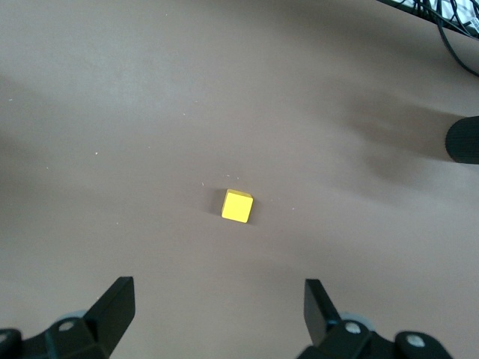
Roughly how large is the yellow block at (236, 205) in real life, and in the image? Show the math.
Physical span: about 5.5 cm
Opposite edges: (233, 220), (240, 191)
Apparent span = sqrt((240 - 233)^2 + (220 - 191)^2) = 30 px
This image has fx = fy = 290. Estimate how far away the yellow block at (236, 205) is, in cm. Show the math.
Depth = focal length * physical span / apparent span = 290 * 5.5 / 30 = 53.2 cm
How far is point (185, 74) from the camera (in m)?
0.564
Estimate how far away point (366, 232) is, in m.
0.618
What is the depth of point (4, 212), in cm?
57.9
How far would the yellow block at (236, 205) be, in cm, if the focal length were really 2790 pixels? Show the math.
Depth = focal length * physical span / apparent span = 2790 * 5.5 / 30 = 511.5 cm
